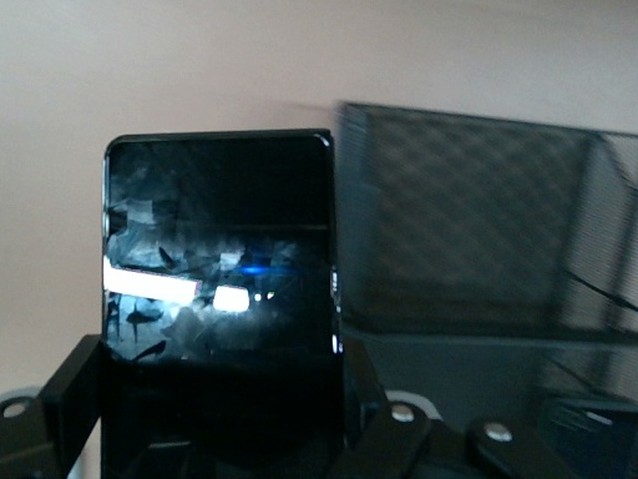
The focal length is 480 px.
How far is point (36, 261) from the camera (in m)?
0.42
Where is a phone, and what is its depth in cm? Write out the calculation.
Position in the image: (221, 220)
Edges: (215, 132), (223, 366)
Apparent span = √((223 − 215)² + (366 − 132)²) = 234 px
True span ≈ 7.5 cm
Distance from the camera = focal length × true span ÷ apparent span = 480 × 7.5 ÷ 234 = 15.4 cm
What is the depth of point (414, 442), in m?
0.10
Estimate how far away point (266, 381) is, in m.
0.15
